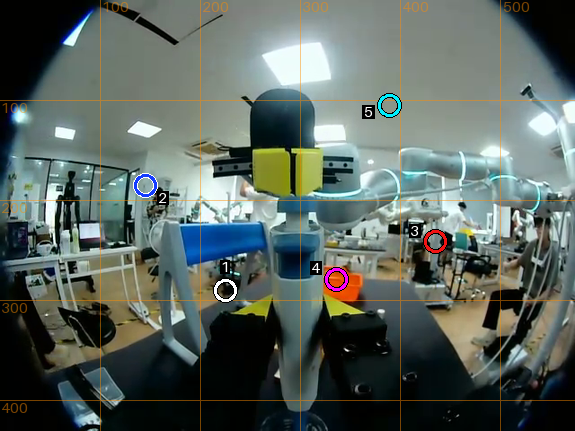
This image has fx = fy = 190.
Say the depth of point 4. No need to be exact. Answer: I'd say 2 feet.
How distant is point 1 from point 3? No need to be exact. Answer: Just about 10 feet.
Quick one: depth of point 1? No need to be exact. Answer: Somewhere near 8 feet.
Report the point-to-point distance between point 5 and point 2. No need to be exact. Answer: Best guess: 17 feet.
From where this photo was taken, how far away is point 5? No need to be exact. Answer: Its depth is about 7 feet.
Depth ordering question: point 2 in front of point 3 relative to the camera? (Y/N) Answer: N
